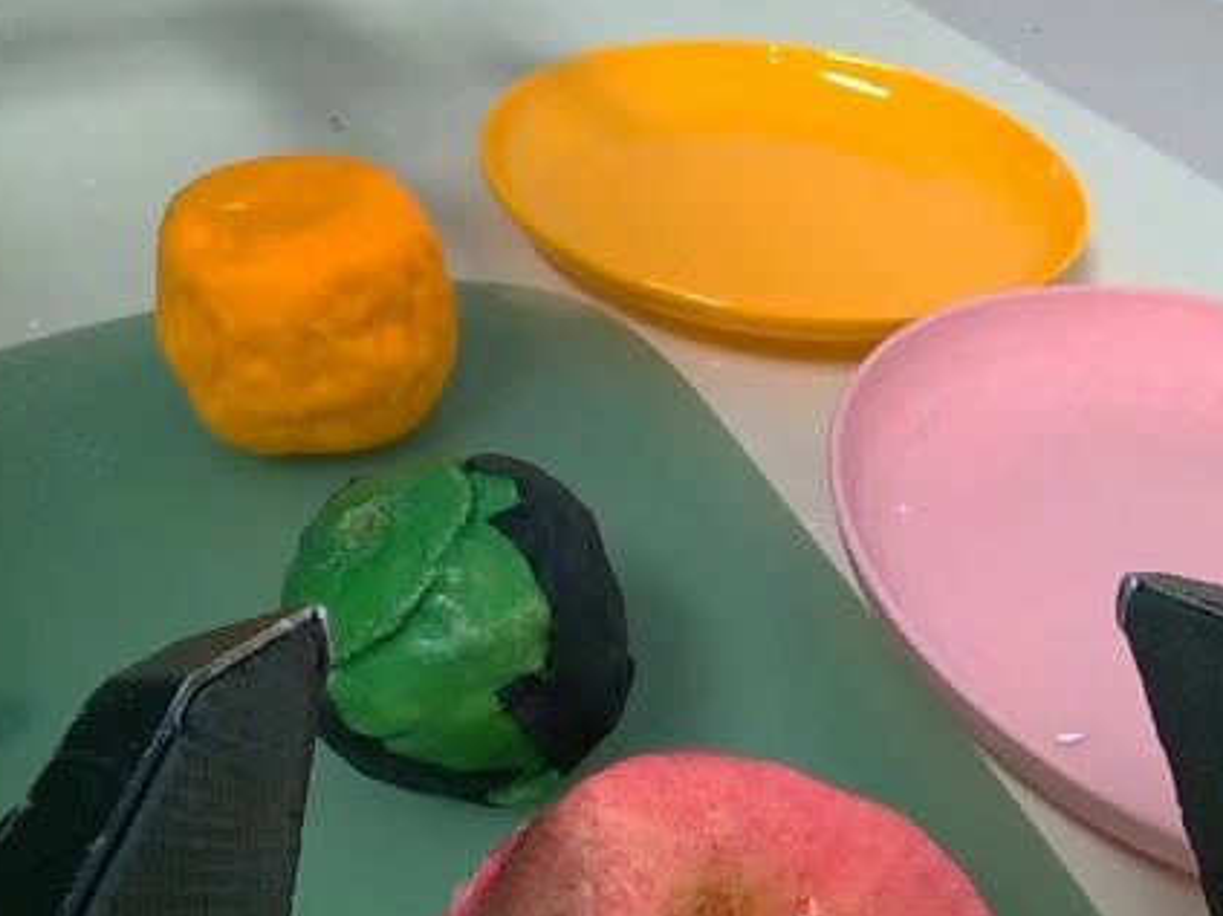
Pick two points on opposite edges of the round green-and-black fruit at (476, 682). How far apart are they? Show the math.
Physical span ≈ 6.1 cm
Opposite edges: (415, 465), (511, 804)
Span in pixels = √((511 - 415)² + (804 - 465)²) = 352 px
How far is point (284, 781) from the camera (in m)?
0.09
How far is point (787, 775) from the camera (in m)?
0.15
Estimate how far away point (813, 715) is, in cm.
23.2
